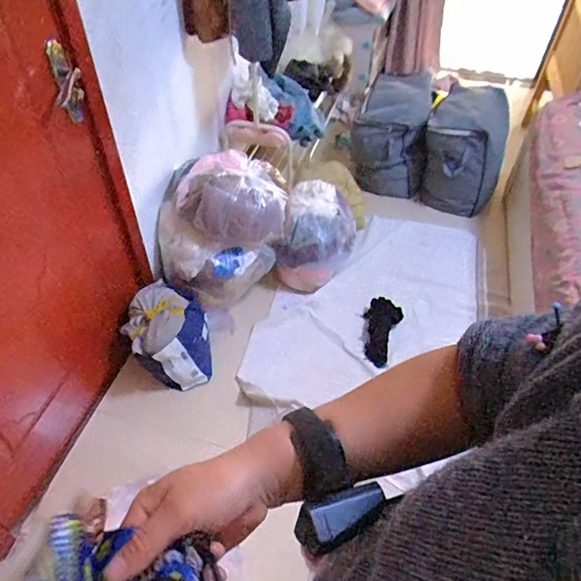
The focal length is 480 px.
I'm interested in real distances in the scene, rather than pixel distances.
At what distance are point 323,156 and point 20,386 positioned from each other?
1.565 metres

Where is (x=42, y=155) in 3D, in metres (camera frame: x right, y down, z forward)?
(-0.636, -0.345, 1.218)

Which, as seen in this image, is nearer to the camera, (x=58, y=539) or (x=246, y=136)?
(x=58, y=539)

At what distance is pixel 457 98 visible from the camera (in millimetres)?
2274

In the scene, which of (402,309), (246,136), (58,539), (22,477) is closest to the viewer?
(58,539)

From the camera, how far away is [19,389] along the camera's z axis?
1.315 m

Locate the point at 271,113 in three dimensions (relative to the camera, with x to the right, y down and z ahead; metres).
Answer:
(-0.079, -0.749, 2.010)

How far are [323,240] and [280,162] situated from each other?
0.623 metres

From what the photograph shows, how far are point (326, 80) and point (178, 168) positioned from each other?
4.145 feet

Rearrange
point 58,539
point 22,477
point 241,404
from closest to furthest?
point 58,539 < point 22,477 < point 241,404

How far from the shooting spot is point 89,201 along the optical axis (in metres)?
1.356

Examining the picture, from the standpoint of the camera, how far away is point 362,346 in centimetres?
169.7

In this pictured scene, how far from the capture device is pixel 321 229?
5.747 ft

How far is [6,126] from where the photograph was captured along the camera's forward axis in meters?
1.133

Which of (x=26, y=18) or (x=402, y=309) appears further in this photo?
(x=402, y=309)

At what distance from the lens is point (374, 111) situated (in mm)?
2111

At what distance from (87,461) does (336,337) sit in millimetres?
889

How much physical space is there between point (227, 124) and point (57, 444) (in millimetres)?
1415

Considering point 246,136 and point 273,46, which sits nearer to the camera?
point 273,46

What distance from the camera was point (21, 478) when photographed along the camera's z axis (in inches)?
50.41

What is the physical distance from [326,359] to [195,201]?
69.6cm

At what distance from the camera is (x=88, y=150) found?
126.2cm

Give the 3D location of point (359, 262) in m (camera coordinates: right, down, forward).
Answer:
(0.272, -0.108, 1.868)
